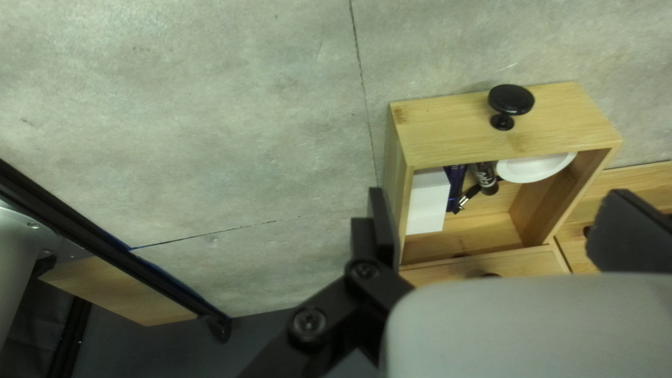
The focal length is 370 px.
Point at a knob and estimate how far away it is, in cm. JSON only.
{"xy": [509, 97], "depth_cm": 25.9}
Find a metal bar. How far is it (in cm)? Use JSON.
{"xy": [26, 196], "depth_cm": 34.0}
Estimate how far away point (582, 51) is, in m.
0.282
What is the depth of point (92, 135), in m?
0.300
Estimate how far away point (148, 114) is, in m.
0.289
